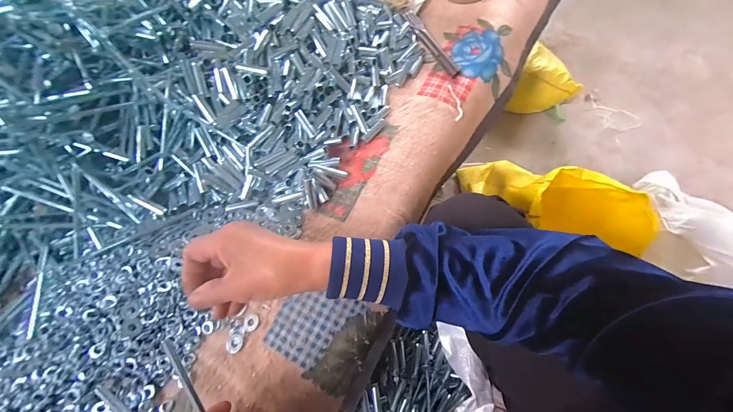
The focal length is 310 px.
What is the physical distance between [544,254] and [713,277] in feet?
2.040

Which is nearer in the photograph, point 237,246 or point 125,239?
point 237,246

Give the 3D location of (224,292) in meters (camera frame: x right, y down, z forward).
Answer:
(-0.122, 0.074, 0.264)

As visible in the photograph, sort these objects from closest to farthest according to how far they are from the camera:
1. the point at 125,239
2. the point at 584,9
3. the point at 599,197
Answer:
the point at 125,239
the point at 599,197
the point at 584,9

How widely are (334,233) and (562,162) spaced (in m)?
0.911

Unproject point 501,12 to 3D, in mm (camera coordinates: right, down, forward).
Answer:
(238, -342, 545)

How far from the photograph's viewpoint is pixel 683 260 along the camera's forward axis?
0.629 metres

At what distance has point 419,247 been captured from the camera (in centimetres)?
24.8

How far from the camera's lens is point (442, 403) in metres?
0.462

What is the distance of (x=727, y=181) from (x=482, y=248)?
3.871ft

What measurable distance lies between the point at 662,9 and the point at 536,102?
78.8 centimetres

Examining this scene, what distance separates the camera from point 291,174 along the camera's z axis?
1.367 feet

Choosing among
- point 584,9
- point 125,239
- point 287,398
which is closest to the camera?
point 287,398

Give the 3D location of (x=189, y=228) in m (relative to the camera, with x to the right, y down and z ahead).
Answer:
(-0.227, 0.029, 0.397)

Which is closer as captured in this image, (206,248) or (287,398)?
(206,248)

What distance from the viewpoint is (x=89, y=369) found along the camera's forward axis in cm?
30.2

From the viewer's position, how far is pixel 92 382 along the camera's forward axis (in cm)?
30.1

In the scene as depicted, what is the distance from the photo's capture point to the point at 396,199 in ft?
1.270

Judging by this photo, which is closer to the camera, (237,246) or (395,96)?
(237,246)

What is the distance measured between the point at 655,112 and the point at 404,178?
1.166 m

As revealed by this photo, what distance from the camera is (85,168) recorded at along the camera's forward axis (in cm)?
40.0

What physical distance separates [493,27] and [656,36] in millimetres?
1171

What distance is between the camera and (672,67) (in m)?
1.162
